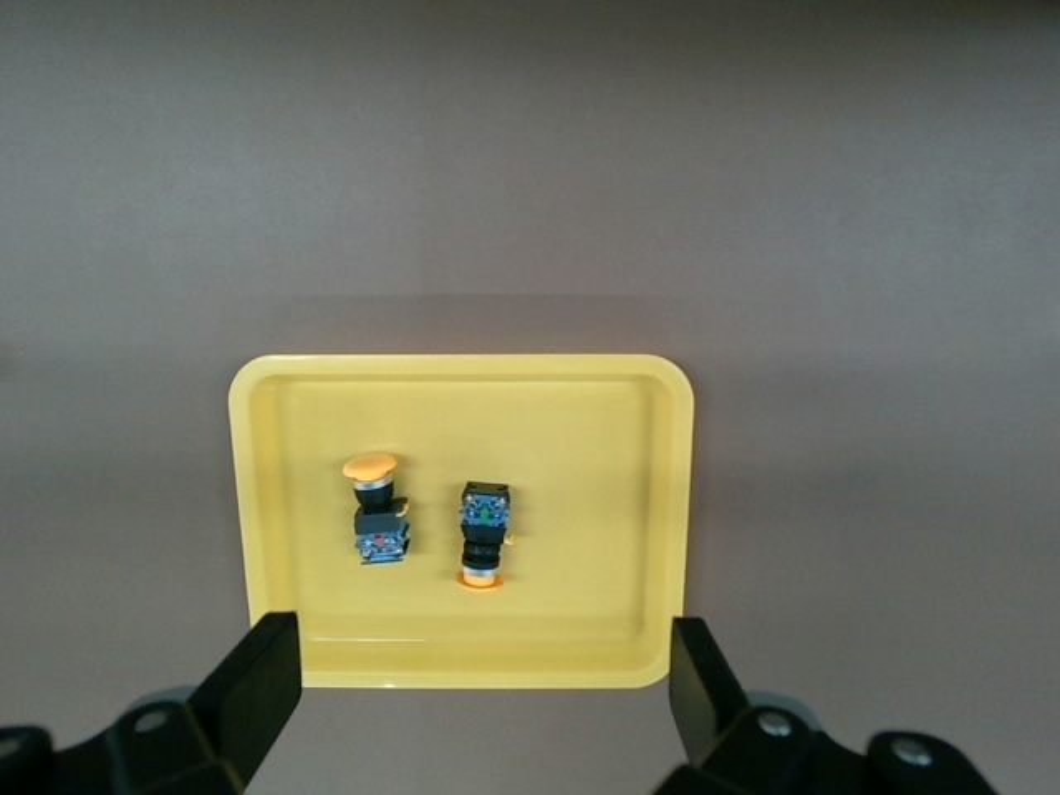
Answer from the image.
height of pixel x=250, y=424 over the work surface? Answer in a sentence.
It's 1.2 in up.
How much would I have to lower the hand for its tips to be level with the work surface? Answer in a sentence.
I'd estimate 12.9 in.
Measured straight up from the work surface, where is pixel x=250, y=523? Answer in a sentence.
It's 1.2 in up.
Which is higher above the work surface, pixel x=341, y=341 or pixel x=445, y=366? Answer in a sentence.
It's pixel x=445, y=366.
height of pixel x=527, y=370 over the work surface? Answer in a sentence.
It's 1.0 in up.
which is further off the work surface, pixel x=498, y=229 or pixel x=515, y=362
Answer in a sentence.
Pixel x=515, y=362 is higher.
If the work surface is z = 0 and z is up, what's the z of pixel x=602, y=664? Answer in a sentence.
Its height is 0.7 in.
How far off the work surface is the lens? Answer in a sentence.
It's 18.7 in up.
